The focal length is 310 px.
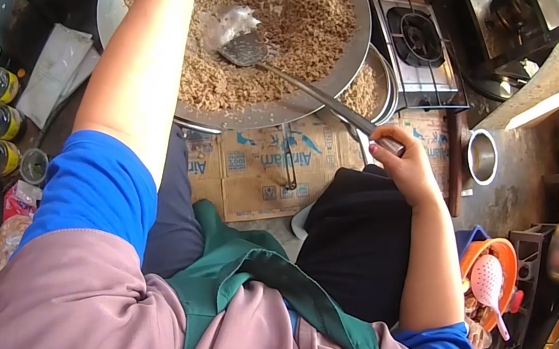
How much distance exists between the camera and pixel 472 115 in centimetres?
109.6

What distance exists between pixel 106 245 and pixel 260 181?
27.33 inches

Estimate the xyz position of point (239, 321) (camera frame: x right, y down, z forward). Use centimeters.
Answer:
(-2.5, 10.8, 20.7)

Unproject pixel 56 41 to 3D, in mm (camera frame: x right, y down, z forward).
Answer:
(-644, -400, 677)

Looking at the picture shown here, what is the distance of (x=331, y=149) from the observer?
921 millimetres

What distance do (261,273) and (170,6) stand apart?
0.903 ft

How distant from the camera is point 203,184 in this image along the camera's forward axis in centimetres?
83.4

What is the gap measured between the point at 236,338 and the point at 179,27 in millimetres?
286

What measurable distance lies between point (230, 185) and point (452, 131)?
2.701 ft

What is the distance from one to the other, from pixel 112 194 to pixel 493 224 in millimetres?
1419

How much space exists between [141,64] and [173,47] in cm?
4.2

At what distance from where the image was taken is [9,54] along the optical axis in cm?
66.8

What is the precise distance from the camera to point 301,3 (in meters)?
0.659

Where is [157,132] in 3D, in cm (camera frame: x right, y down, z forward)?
(-12.1, -4.2, 29.0)

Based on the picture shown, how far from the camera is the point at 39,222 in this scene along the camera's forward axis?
0.164m

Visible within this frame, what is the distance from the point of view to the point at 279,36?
72.1 centimetres

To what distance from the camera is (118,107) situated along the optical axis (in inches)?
9.78

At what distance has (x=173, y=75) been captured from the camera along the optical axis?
0.294m
